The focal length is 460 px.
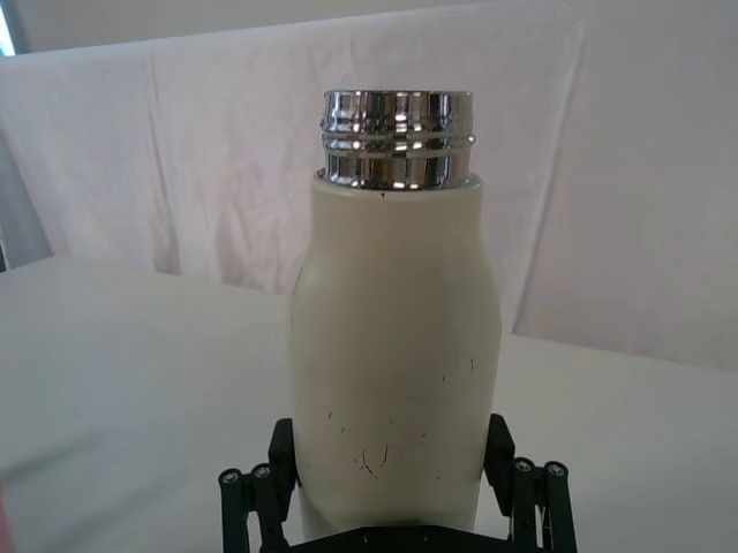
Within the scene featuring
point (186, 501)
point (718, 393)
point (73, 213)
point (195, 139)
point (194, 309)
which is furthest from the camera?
point (73, 213)

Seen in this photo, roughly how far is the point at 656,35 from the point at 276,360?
16.89 inches

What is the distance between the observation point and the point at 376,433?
132 mm

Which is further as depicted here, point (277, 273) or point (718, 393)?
point (277, 273)

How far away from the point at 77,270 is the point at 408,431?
71.3cm

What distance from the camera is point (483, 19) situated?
16.40 inches

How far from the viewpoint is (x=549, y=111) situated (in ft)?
1.38

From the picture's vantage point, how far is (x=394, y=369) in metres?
0.12

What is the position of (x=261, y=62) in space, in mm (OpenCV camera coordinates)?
(-132, -261, 532)

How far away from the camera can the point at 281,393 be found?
37.6 cm

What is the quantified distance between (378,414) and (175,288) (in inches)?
21.10

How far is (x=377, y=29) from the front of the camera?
46.5 centimetres

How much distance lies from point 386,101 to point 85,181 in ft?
2.60

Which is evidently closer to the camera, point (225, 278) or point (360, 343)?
point (360, 343)

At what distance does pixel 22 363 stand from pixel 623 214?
1.949 ft

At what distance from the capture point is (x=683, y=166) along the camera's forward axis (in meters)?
0.39

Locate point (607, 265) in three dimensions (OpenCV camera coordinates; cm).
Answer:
(23.1, -1.8, 44.5)

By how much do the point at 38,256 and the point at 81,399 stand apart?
622 mm

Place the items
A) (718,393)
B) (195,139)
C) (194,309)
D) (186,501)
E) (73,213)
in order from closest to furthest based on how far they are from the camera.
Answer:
(186,501), (718,393), (194,309), (195,139), (73,213)

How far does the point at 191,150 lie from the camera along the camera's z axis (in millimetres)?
622

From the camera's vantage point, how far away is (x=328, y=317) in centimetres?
12.4

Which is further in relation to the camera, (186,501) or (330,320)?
(186,501)

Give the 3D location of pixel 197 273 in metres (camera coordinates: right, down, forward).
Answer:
(-0.272, -0.016, 0.703)
